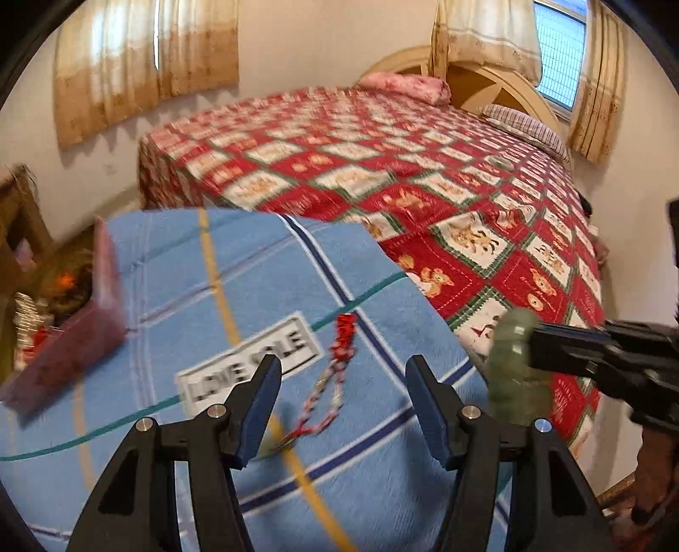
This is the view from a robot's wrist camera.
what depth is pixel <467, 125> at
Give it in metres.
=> 0.924 meters
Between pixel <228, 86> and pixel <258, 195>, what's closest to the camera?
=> Pixel <258, 195>
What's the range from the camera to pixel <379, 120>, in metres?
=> 0.680 meters
